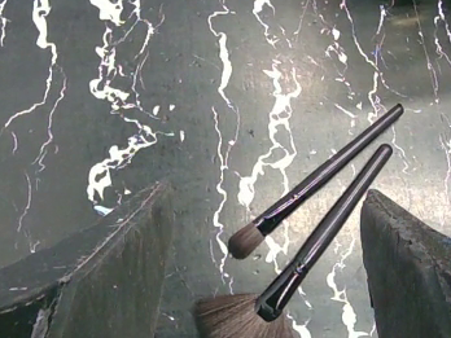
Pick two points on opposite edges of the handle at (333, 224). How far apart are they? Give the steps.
True span: about 14.8 cm
Endpoints: (260, 317), (392, 151)
Span in the image = sqrt((392 - 260)^2 + (317 - 151)^2) = 212 px
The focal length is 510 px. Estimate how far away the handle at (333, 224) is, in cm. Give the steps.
Depth = focal length * true span / span in the image = 510 * 14.8 / 212 = 35.6 cm
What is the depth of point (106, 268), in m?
0.09
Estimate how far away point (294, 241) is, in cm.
35.5
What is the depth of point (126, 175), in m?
0.37
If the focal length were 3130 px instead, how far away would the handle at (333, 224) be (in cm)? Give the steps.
Depth = focal length * true span / span in the image = 3130 * 14.8 / 212 = 218.5 cm
